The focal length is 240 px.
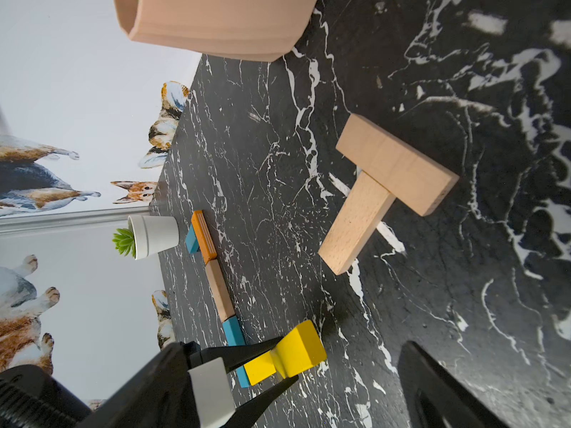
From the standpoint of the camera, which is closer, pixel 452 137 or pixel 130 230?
pixel 452 137

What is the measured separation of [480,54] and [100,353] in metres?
0.968

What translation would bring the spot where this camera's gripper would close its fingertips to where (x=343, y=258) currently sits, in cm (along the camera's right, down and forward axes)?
(4.1, -2.0, 8.5)

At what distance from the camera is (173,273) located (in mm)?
654

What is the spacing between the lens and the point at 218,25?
0.162 m

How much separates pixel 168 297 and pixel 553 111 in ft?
2.735

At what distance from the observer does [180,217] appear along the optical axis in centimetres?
55.2

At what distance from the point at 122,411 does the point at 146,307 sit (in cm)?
85.5

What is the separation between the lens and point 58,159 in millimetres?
534

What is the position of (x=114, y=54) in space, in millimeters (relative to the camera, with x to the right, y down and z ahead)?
(-255, -222, 368)

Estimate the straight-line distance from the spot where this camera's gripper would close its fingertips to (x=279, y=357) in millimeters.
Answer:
144

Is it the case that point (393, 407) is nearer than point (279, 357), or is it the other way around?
point (393, 407)

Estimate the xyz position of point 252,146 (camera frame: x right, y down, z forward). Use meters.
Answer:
(-0.039, -0.076, 0.291)

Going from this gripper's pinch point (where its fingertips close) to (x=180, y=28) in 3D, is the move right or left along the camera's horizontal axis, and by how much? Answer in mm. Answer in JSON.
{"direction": "left", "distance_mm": 70}

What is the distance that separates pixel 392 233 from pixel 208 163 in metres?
0.323

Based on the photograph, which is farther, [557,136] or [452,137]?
[452,137]

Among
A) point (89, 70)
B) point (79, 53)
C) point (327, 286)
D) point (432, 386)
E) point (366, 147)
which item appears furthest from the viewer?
point (89, 70)

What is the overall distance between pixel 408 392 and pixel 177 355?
9.2cm

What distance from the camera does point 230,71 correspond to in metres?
0.313

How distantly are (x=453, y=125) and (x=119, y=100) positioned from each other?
522 mm

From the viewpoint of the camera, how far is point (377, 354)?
0.596 ft

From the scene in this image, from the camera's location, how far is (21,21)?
0.302 meters

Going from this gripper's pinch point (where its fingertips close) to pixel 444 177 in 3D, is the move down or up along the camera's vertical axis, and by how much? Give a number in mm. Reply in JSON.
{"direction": "up", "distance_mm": 69}

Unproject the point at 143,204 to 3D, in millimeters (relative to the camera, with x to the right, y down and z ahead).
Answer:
(-484, -28, 839)

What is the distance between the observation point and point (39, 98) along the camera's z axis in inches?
15.64

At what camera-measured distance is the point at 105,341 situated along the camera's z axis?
2.340 ft

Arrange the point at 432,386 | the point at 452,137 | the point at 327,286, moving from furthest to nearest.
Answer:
the point at 327,286 > the point at 452,137 > the point at 432,386
